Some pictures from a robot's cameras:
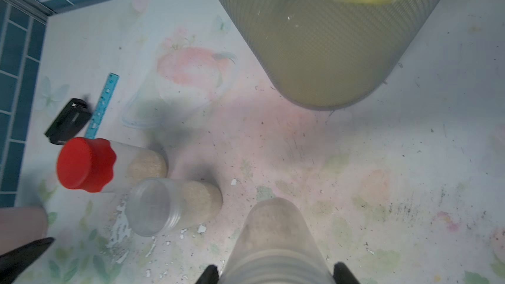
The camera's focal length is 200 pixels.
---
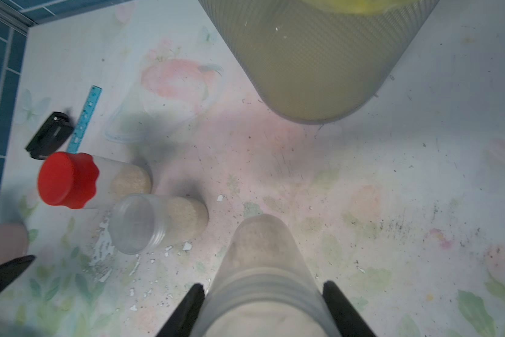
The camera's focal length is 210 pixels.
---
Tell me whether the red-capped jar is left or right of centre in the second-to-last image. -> left
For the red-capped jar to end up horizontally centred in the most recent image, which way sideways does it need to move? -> right
